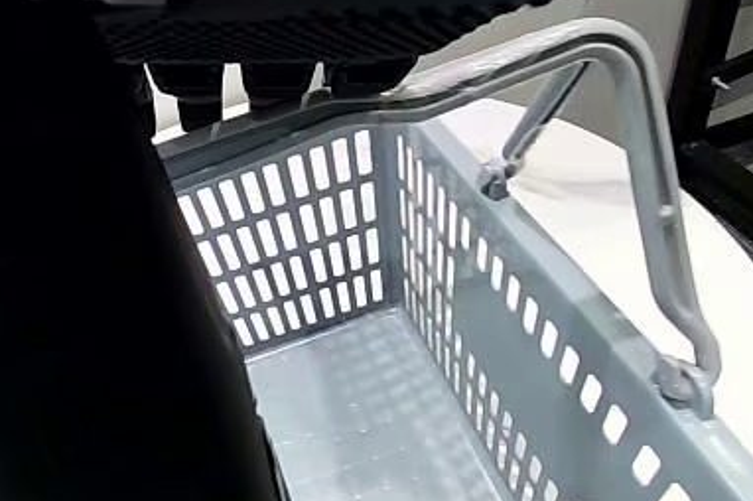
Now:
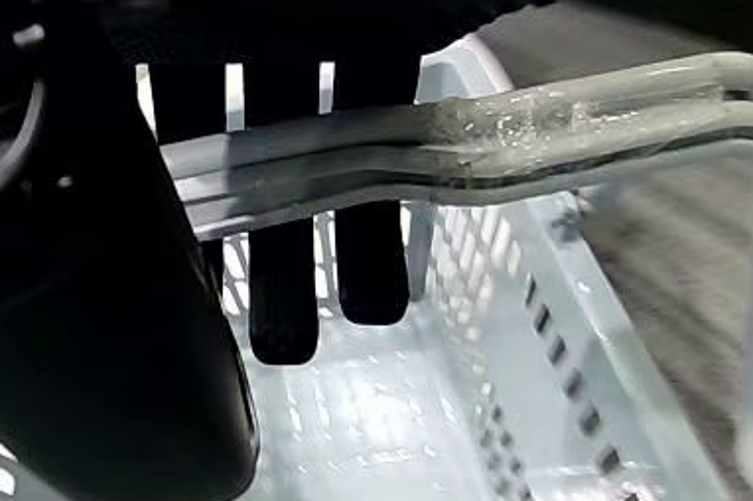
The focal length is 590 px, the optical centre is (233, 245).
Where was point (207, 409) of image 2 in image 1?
on the gripper
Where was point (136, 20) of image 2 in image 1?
on the gripper
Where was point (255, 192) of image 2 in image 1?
moved
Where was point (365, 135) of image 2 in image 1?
moved
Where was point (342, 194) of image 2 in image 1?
moved
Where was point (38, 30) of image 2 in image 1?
moved
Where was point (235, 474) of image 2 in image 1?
on the gripper
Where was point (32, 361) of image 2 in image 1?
on the gripper
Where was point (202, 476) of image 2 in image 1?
on the gripper
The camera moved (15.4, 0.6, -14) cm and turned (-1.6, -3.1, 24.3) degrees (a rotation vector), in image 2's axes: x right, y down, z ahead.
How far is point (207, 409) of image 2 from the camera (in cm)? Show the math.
Match in image 1: it moves with the camera, so can't triangulate
Estimated depth ≈ 7.4 cm
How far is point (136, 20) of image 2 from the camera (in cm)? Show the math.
Match in image 1: it moves with the camera, so can't triangulate
Estimated depth ≈ 6.3 cm
